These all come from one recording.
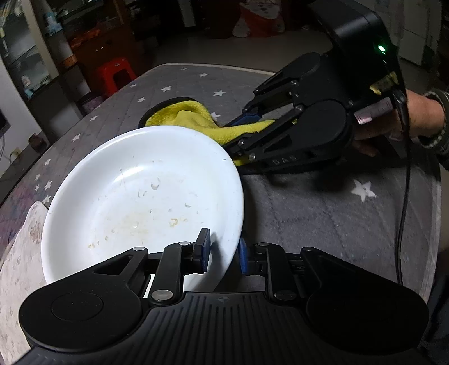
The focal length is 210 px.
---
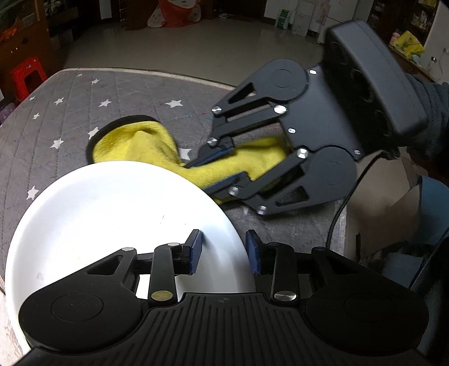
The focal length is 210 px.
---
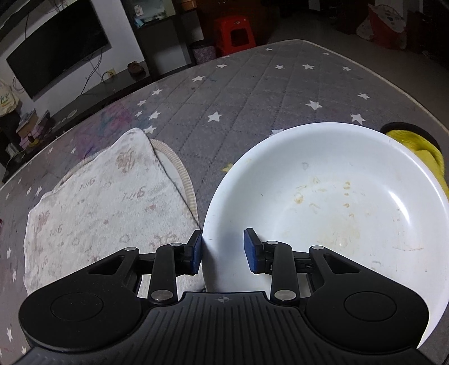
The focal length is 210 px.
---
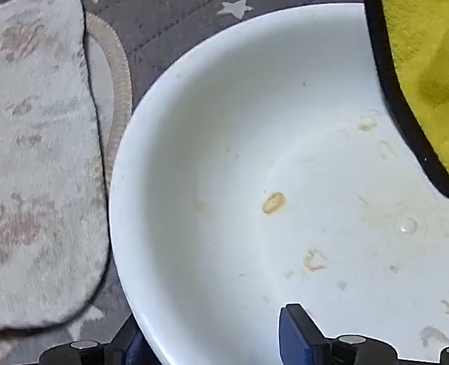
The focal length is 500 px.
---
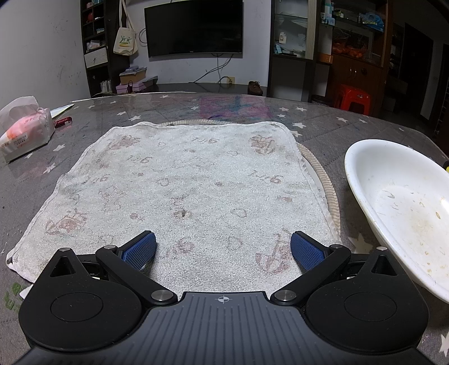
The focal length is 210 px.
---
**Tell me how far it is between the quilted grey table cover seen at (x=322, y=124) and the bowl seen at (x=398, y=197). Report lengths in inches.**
The direct distance between the quilted grey table cover seen at (x=322, y=124) and the bowl seen at (x=398, y=197) works out to 7.9 inches.

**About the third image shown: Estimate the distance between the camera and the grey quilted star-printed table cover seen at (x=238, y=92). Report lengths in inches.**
Measured from the camera, the grey quilted star-printed table cover seen at (x=238, y=92) is 12.8 inches away.

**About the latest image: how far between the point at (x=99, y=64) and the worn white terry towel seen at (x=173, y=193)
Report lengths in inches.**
The Euclidean distance from the point at (x=99, y=64) to the worn white terry towel seen at (x=173, y=193) measures 94.4 inches.

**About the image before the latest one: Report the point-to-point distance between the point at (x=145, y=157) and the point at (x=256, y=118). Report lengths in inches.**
The distance from the point at (x=145, y=157) to the point at (x=256, y=118) is 2.7 inches.

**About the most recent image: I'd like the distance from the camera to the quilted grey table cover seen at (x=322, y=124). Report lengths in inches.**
From where the picture was taken, the quilted grey table cover seen at (x=322, y=124) is about 13.3 inches away.

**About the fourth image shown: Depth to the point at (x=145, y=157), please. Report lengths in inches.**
From the look of it, the point at (x=145, y=157) is 7.0 inches from the camera.

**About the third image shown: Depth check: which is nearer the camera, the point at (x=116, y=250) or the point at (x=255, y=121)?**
Looking at the point at (x=116, y=250) and the point at (x=255, y=121), what sits nearer the lens is the point at (x=116, y=250).

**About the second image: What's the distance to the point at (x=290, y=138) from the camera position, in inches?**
The point at (x=290, y=138) appears at a camera distance of 6.1 inches.

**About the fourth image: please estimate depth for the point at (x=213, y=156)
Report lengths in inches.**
The point at (x=213, y=156) lies at roughly 8.2 inches from the camera.

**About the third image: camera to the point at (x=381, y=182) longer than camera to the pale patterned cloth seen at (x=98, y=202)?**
No

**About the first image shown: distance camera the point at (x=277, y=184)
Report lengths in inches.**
The point at (x=277, y=184) is at a depth of 8.4 inches.

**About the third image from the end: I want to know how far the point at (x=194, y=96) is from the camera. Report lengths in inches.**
Relative to the camera, the point at (x=194, y=96) sits at a depth of 13.6 inches.

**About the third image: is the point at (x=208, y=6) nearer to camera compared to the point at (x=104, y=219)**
No

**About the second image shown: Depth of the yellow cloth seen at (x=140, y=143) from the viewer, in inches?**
The camera is separated from the yellow cloth seen at (x=140, y=143) by 7.9 inches.

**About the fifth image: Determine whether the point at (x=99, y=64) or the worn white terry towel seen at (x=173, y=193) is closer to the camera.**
Depth-wise, of the point at (x=99, y=64) and the worn white terry towel seen at (x=173, y=193), the nearer is the worn white terry towel seen at (x=173, y=193).

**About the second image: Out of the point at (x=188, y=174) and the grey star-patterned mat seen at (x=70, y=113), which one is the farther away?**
When the point at (x=188, y=174) and the grey star-patterned mat seen at (x=70, y=113) are compared by camera distance, the farther is the grey star-patterned mat seen at (x=70, y=113).

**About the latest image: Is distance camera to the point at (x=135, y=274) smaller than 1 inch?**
No

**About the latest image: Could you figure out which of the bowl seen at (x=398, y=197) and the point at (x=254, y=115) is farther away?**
From the camera's viewpoint, the farther of the bowl seen at (x=398, y=197) and the point at (x=254, y=115) is the point at (x=254, y=115).

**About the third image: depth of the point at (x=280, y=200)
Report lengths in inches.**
The point at (x=280, y=200) appears at a camera distance of 6.9 inches.

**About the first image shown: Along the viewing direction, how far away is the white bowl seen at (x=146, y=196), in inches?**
The image puts the white bowl seen at (x=146, y=196) at a depth of 8.2 inches.

